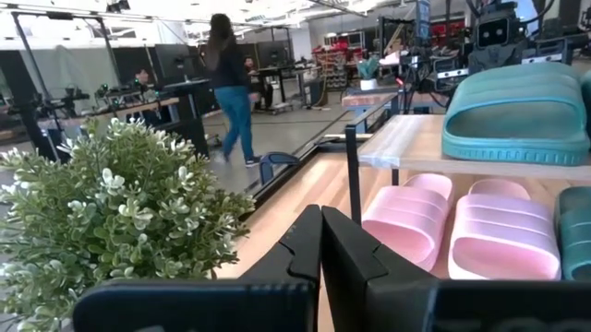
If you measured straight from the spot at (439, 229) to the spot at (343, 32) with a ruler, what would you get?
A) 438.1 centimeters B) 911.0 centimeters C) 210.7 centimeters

A

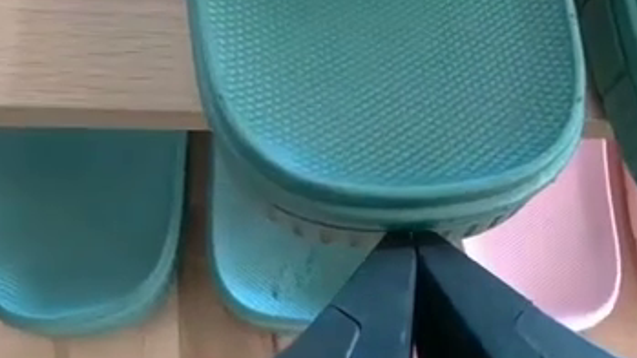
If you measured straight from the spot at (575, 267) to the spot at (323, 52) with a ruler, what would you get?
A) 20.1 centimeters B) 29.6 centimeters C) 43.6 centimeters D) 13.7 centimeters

A

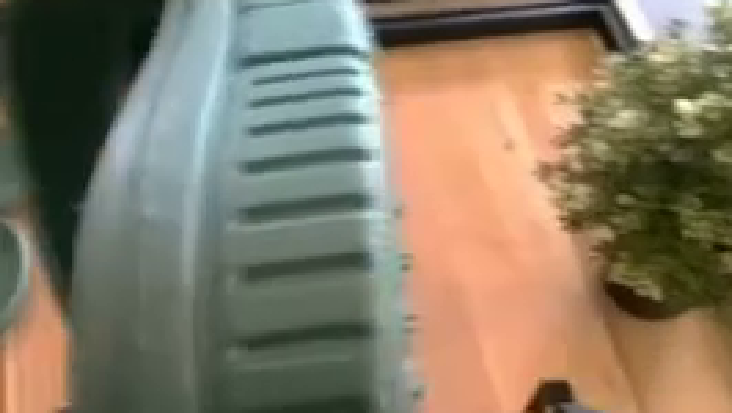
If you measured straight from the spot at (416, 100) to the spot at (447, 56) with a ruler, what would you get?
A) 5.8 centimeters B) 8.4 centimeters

A

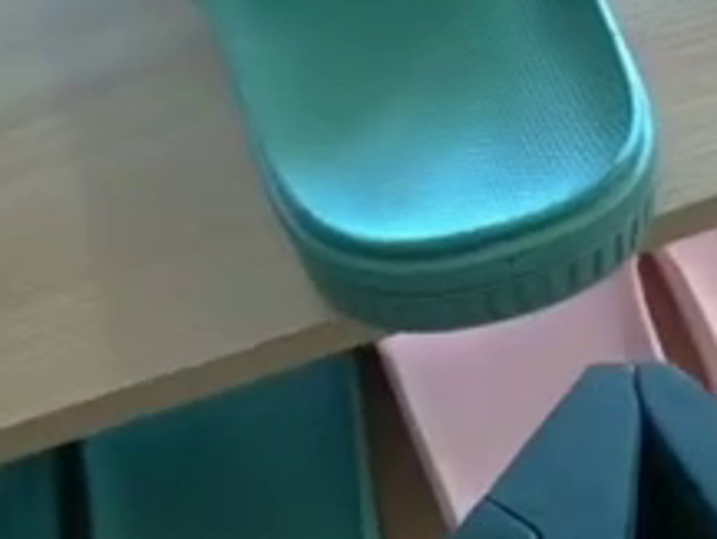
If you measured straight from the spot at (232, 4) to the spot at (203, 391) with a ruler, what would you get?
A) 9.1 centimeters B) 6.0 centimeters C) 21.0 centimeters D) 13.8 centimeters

A

